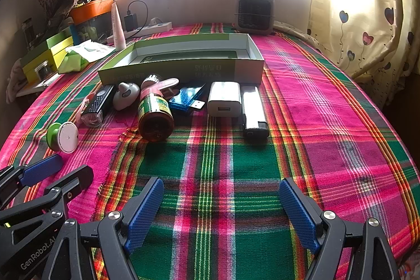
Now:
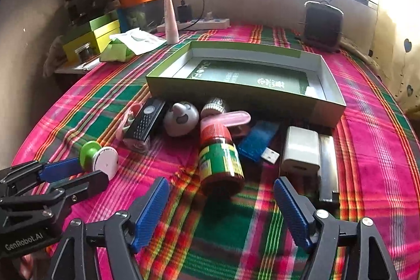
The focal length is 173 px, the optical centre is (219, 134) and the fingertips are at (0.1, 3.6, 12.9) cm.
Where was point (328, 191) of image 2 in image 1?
[253, 121]
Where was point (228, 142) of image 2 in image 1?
[158, 95]
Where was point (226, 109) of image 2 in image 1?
[160, 80]
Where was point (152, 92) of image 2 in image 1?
[103, 82]
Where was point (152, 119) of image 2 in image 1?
[103, 98]
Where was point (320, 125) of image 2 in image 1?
[246, 83]
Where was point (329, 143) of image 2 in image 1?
[252, 90]
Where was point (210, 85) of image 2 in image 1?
[147, 66]
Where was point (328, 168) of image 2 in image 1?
[250, 105]
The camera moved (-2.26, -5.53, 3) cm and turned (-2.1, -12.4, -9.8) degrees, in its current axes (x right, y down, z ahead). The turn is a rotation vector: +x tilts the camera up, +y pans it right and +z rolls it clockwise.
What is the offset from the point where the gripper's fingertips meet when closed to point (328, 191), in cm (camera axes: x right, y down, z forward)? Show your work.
Match in image 1: (253, 121)
Lens distortion: too large to triangulate
Estimated depth: about 11.5 cm
Right of the camera: about 8.9 cm
Down from the camera: about 4.6 cm
Offset = (right, down, depth) - fingertips = (8.9, 4.6, 11.5) - (0.1, 3.6, 12.9) = (8.8, 1.0, -1.4) cm
Is that point where the fingertips would close? no
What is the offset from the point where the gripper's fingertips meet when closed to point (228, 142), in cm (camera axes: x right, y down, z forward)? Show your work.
Match in image 1: (158, 95)
Lens distortion: small
Without the rotation = (158, 95) rotated by (2.1, 12.4, 9.8) degrees = (205, 84)
Disparity in y = 84 - 142 = -58 px
Pixels from centre = 84 - 134 = -50 px
Depth = (focal length * move down - pixels from centre * move ahead) / disparity = (173 * (-5.53) - (-50) * 3) / (-58) = (-956.69 - (-150)) / (-58) = -806.69 / (-58) = 13.9 cm
Right of the camera = (x - centre x) * depth / focal length = (228 - 219) * 13.9 / 173 = 0.7 cm
Down from the camera = (y - centre y) * depth / focal length = (142 - 134) * 13.9 / 173 = 0.6 cm
Offset = (right, down, depth) - fingertips = (0.7, 0.6, 13.9) - (0.1, 3.6, 12.9) = (0.6, -3.0, 1.0) cm
Is that point where the fingertips would close? no
